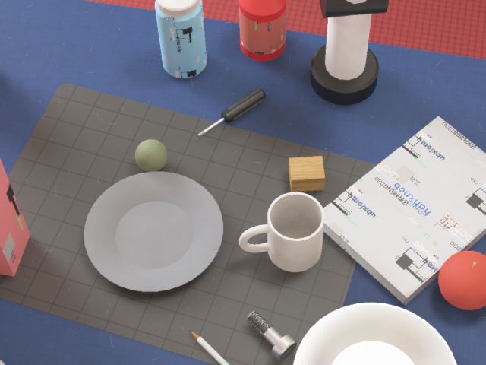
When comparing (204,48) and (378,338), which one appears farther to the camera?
(204,48)

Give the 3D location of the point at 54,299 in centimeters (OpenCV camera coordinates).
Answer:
(-23.2, 14.3, 122.7)

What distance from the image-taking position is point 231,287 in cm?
123.1

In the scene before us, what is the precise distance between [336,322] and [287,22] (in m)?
1.507

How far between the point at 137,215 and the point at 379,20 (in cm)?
144.9

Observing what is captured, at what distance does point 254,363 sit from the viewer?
1.176 m

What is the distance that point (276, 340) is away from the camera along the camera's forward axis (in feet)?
3.828

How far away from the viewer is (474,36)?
253.6 centimetres

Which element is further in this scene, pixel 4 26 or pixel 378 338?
pixel 4 26

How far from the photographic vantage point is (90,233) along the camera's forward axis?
4.133 ft

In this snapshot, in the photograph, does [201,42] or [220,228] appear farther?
[201,42]

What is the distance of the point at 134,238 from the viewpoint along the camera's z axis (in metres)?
1.267

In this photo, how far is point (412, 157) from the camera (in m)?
1.307

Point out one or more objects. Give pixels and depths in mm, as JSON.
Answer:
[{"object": "plate", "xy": [153, 231], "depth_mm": 1272}, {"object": "mug", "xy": [293, 223], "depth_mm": 1270}]

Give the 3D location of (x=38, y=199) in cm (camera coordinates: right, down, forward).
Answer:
(-26.8, 2.2, 130.7)

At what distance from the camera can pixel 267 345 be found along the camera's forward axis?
1188 millimetres

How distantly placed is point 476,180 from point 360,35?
0.239 meters

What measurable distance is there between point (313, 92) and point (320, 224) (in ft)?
0.810
